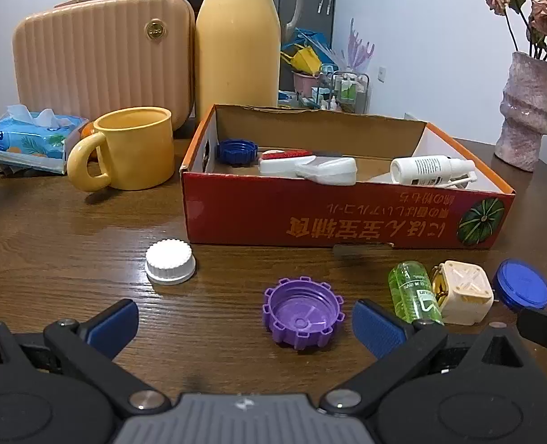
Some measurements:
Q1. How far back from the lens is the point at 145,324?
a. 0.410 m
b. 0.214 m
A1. b. 0.214 m

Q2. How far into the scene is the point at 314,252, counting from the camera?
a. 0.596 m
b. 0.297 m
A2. b. 0.297 m

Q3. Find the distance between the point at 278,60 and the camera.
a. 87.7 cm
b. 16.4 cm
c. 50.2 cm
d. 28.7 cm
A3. c. 50.2 cm

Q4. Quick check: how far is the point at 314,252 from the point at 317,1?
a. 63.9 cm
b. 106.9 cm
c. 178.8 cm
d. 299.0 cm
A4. d. 299.0 cm

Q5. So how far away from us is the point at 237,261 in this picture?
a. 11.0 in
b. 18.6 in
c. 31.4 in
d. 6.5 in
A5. a. 11.0 in

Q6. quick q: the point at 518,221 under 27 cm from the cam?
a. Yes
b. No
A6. b. No

